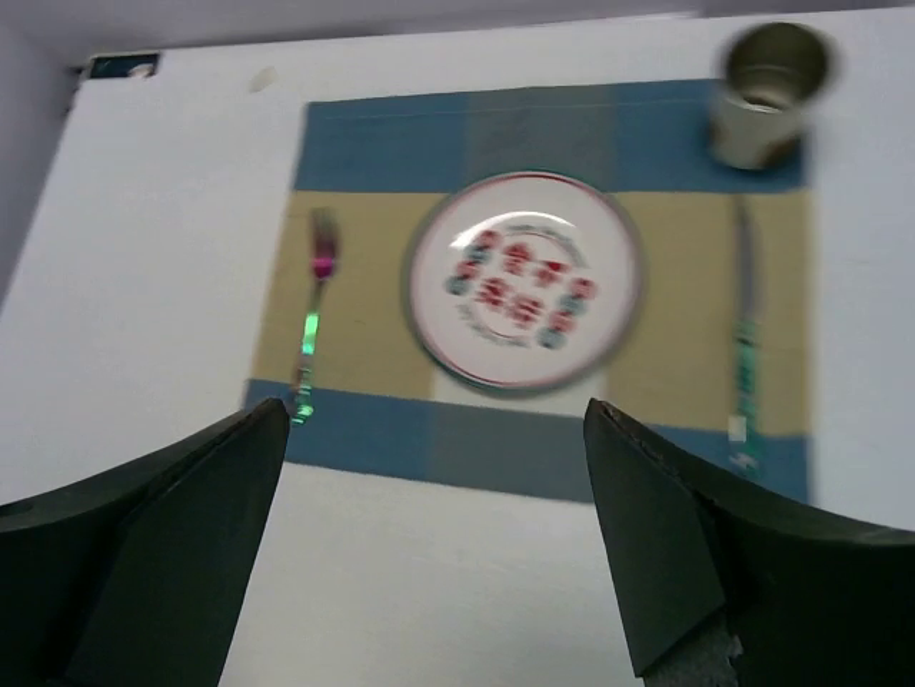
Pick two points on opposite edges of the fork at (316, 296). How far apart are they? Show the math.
True size ~ 21.2 cm
Opposite edges: (302, 425), (327, 209)
Size in the image = sqrt((327 - 302)**2 + (425 - 209)**2) = 217 px
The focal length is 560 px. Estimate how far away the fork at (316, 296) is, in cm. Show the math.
Distance = focal length * true size / size in the image = 560 * 21.2 / 217 = 54.7 cm
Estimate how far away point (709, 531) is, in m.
0.078
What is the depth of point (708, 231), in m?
0.452
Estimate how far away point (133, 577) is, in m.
0.080
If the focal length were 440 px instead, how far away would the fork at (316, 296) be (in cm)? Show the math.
Distance = focal length * true size / size in the image = 440 * 21.2 / 217 = 43.0 cm
